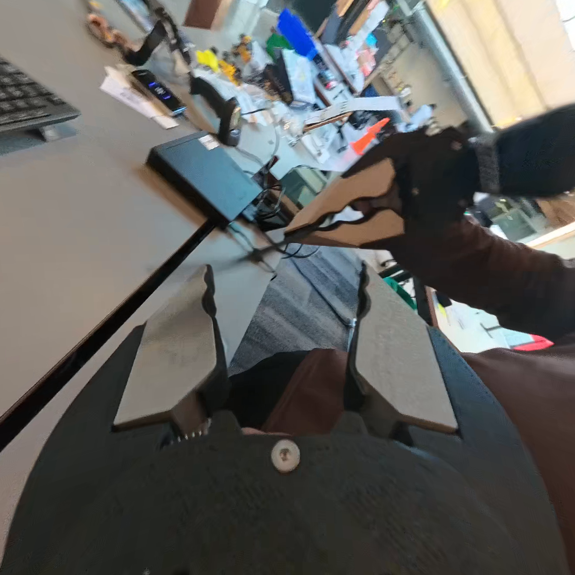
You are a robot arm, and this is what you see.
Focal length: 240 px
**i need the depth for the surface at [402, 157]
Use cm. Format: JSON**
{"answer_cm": 19.1}

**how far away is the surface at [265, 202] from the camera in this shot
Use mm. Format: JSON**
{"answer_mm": 628}

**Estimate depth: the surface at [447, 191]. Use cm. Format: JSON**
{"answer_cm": 19.7}

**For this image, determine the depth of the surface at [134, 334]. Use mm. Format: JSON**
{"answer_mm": 84}

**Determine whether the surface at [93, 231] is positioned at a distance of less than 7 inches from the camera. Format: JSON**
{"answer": false}

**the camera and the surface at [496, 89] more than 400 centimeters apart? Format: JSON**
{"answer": true}

